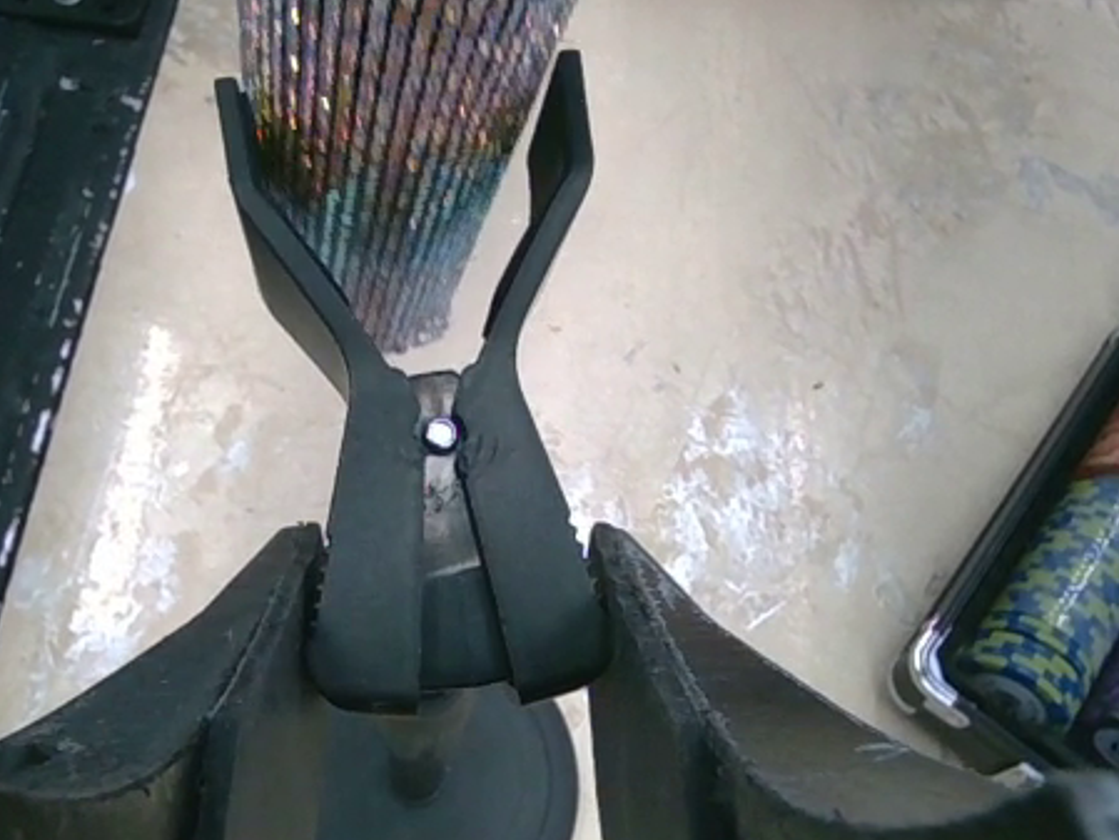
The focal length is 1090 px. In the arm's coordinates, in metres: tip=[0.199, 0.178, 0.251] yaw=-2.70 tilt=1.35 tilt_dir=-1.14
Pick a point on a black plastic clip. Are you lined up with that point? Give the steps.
Black plastic clip: at (454, 589)
Spot straight below the gripper: (457, 615)
Offset right in the picture ≈ -0.002 m
Offset up in the picture ≈ -0.007 m, ignoring height (the point only appears above the landing spot because of the viewpoint)
Picture right, in the arm's axes = (cos(yaw), sin(yaw)) = (cos(-2.70), sin(-2.70)) = (-0.904, -0.427)
Picture up, in the arm's axes = (-sin(yaw), cos(yaw)) = (0.427, -0.904)
Move = offset right × picture right + offset up × picture up = -0.002 × (-0.904, -0.427) + (-0.007) × (0.427, -0.904) = (-0.001, 0.007) m
Target = tip + move = (0.199, 0.178) + (-0.001, 0.007) = (0.198, 0.185) m
Length of the move = √((-0.001)² + 0.007²) = 0.007 m
Lined up (within 0.02 m)? 0.007 < 0.02, so yes
